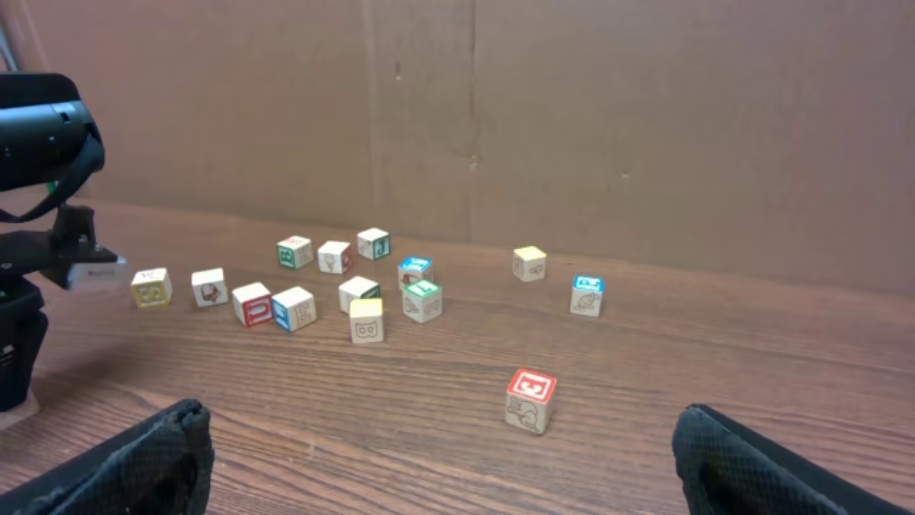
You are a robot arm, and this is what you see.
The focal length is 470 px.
Could you tell me the width of the pale wooden cube @ (532,386), in centimetres? Just the number. -> 3.2
What distance is the pale wooden cube @ (532,386) from the camera at, in centimetres? Just the number. -> 33.5
